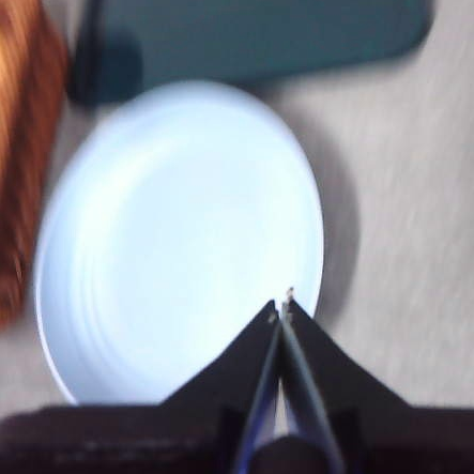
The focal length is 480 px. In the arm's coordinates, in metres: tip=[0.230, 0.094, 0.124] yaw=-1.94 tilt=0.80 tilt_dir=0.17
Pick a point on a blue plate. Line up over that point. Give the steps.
Blue plate: at (177, 242)
Spot straight below the gripper: (400, 350)
Error right in the image ≈ -0.133 m
Error up in the image ≈ 0.064 m
Image right, in the arm's axes = (cos(yaw), sin(yaw)) = (cos(-1.94), sin(-1.94)) = (-0.361, -0.933)
Image up, in the arm's axes = (-sin(yaw), cos(yaw)) = (0.933, -0.361)
Move = error right · image right + error up · image up = -0.133 · (-0.361, -0.933) + 0.064 · (0.933, -0.361) = (0.108, 0.101) m
Target = tip + move = (0.230, 0.094) + (0.108, 0.101) = (0.338, 0.195) m
Length of the move = √(0.108² + 0.101²) = 0.148 m
Lined up before the move (within 0.02 m)? 0.148 ≥ 0.02, so no
